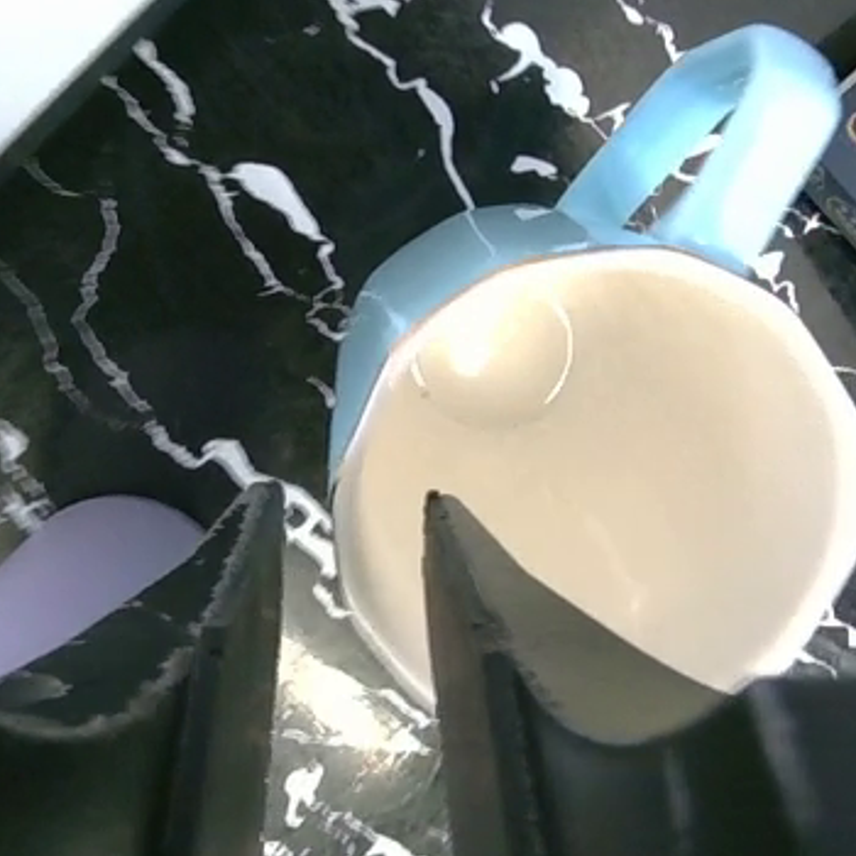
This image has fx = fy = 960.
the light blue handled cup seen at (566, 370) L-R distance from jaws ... 2.0 in right
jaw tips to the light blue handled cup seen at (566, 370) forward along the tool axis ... 2.8 in
